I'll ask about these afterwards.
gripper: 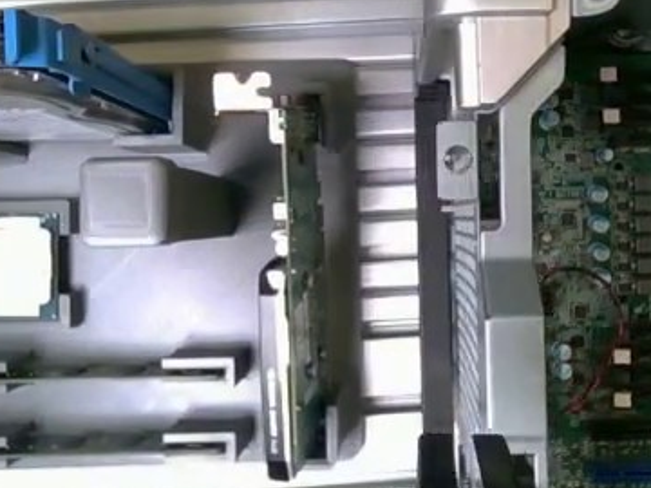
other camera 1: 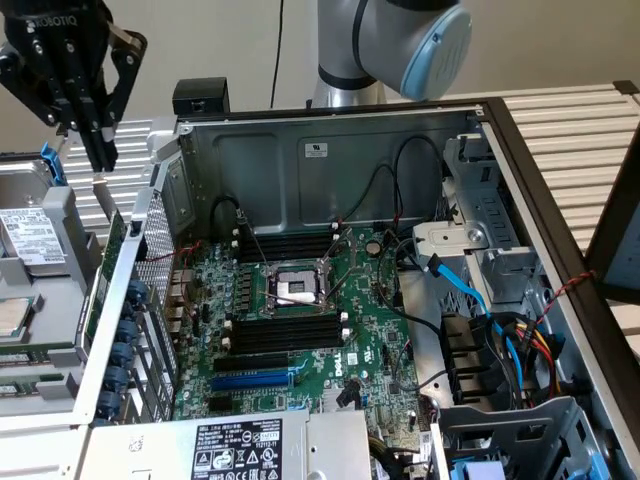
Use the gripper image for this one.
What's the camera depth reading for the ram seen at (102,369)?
14.9 inches
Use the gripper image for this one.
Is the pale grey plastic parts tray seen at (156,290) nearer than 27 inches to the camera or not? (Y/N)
Y
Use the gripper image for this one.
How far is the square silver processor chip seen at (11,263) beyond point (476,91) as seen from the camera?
6.5 inches
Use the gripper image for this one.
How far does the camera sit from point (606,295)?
13.6 inches
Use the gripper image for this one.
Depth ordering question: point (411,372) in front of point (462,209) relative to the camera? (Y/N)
N
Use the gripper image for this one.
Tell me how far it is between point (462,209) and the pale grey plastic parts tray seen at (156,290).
7.2 inches
